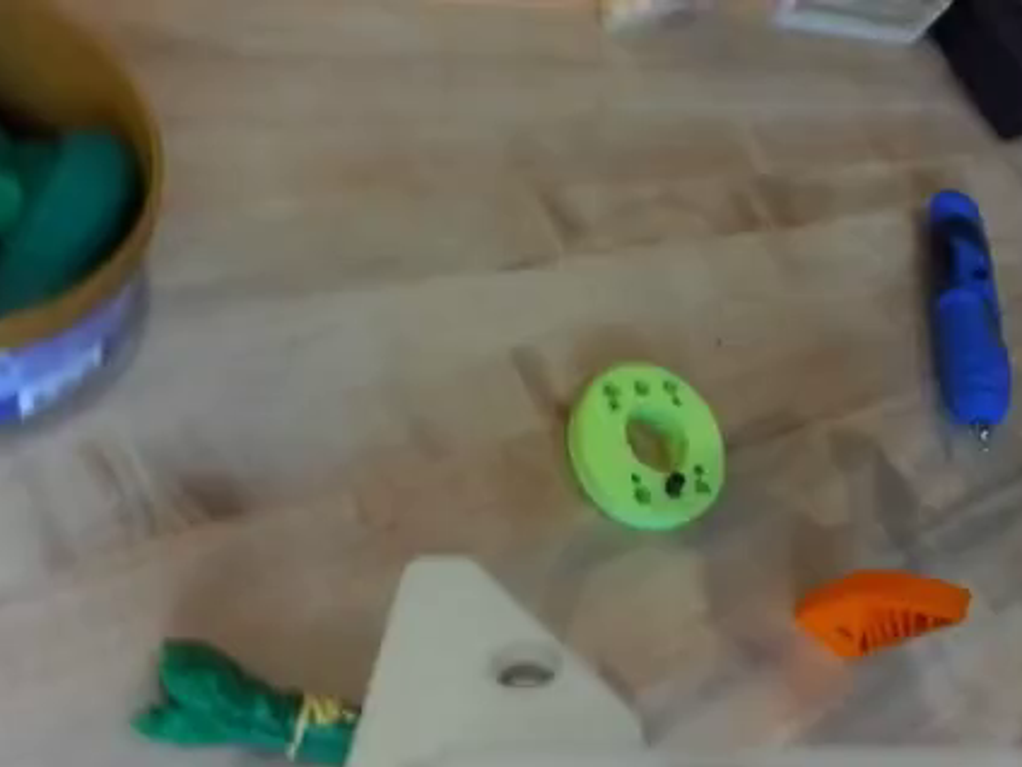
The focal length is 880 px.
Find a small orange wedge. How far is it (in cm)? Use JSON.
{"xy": [880, 611], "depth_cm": 44.4}
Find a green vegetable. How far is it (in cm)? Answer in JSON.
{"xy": [230, 707], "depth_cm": 31.2}
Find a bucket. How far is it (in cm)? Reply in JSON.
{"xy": [25, 375], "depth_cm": 28.3}
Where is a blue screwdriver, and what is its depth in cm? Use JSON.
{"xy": [967, 307], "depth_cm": 62.6}
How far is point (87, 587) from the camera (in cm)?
32.5
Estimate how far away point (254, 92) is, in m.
0.437
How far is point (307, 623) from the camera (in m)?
0.358
